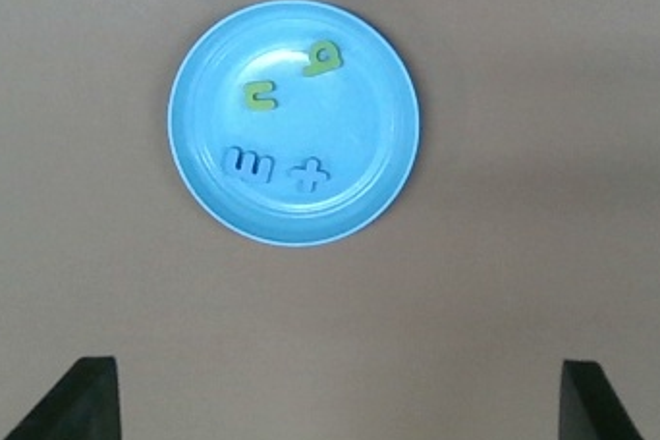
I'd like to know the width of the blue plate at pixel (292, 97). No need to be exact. 20 cm
